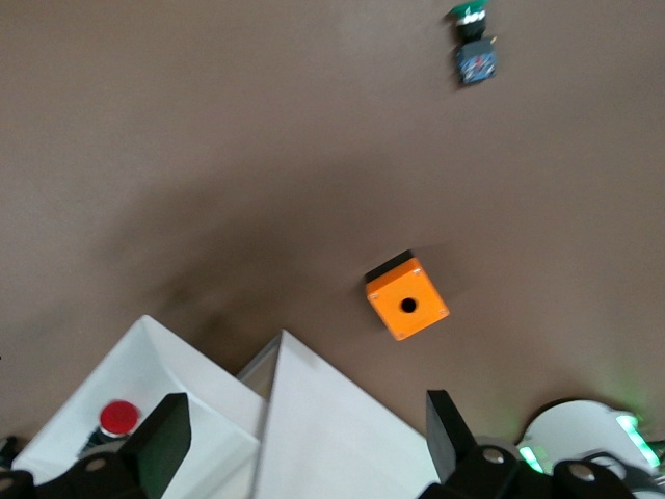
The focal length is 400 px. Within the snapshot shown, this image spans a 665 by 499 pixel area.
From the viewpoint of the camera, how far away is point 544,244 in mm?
532

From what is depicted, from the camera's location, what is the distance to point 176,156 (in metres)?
0.492

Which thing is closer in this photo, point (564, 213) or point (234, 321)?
point (564, 213)

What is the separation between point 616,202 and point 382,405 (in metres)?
0.433

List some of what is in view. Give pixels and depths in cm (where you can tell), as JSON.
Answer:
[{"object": "red button", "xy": [116, 418], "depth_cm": 42.9}, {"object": "drawer", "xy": [157, 363]}]

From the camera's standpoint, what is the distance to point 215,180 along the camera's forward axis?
0.503 m

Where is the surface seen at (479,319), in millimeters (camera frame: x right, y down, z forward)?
(207, 98, 573)

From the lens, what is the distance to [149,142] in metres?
0.486

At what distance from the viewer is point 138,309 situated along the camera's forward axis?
22.33 inches

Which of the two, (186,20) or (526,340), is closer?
(186,20)

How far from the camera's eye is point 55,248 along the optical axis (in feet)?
1.752

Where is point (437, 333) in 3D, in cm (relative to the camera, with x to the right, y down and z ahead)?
(14.9, 11.9, 58.2)

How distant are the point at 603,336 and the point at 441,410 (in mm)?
581

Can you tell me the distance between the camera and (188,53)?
0.451 meters

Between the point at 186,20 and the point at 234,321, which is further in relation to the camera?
the point at 234,321

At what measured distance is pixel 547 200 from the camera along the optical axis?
0.510 m

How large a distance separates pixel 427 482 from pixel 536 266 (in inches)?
12.97

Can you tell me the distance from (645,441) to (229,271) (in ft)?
2.361
